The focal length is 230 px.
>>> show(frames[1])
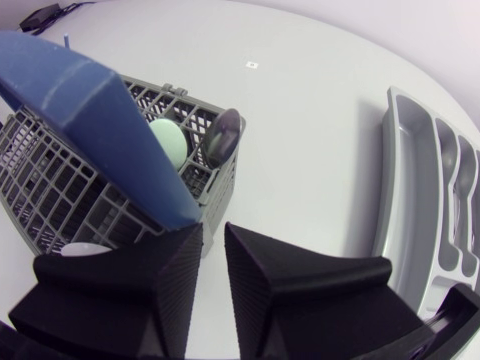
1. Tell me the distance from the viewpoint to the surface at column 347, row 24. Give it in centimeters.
41.5 centimeters
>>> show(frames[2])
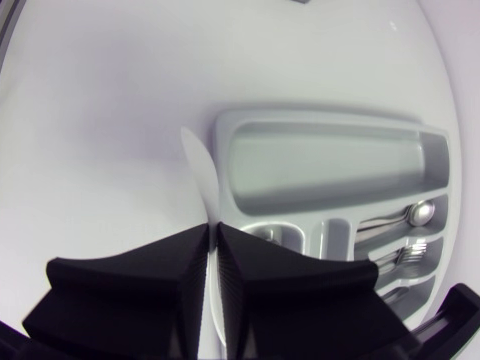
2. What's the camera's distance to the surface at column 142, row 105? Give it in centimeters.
18.4 centimeters
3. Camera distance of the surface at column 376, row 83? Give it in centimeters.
25.9 centimeters
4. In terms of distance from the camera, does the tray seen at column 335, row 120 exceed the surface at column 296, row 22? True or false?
False
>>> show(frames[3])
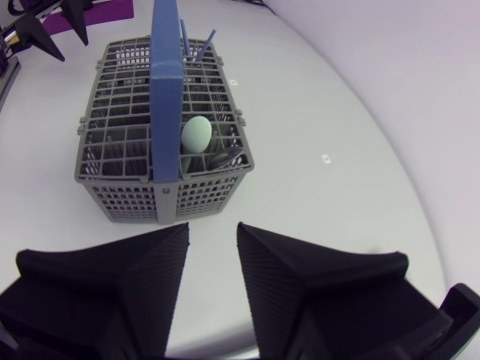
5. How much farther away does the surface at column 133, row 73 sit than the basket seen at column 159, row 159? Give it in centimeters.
7.1 centimeters
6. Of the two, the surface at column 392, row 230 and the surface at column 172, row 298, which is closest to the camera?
The surface at column 172, row 298
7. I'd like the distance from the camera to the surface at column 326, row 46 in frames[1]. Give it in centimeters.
37.6 centimeters
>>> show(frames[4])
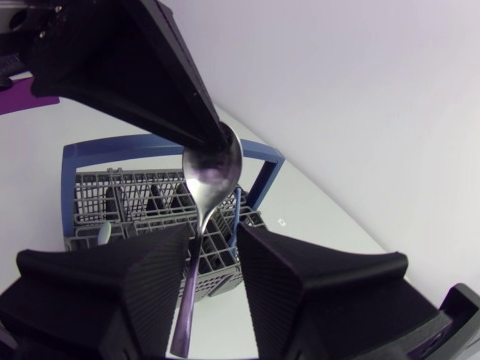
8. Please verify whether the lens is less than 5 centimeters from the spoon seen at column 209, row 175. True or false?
False
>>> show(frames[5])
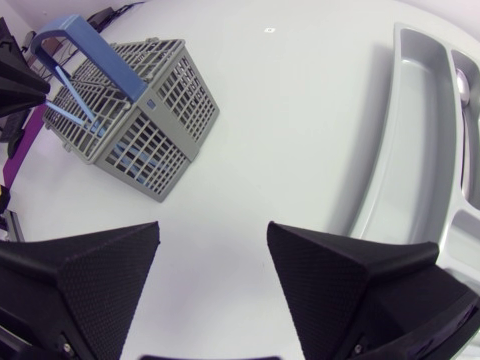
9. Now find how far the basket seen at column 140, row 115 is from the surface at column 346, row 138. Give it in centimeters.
21.3 centimeters
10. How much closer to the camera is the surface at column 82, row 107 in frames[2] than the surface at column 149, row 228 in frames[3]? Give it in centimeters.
8.8 centimeters
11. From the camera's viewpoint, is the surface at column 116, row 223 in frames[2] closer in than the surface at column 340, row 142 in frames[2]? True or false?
True
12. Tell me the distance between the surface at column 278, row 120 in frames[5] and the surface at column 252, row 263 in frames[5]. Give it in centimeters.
16.4 centimeters
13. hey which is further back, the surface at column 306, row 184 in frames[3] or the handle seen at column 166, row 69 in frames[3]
The surface at column 306, row 184 in frames[3]
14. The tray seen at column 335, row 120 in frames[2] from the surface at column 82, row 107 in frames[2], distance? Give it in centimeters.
23.4 centimeters
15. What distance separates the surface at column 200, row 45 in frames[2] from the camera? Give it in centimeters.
19.5 centimeters
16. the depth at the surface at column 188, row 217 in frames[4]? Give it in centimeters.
23.5 centimeters
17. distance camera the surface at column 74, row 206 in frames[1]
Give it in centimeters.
10.9 centimeters
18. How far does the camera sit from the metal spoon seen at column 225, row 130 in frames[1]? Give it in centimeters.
10.7 centimeters
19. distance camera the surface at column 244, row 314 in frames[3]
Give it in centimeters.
23.9 centimeters
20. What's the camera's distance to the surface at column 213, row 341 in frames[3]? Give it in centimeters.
21.3 centimeters
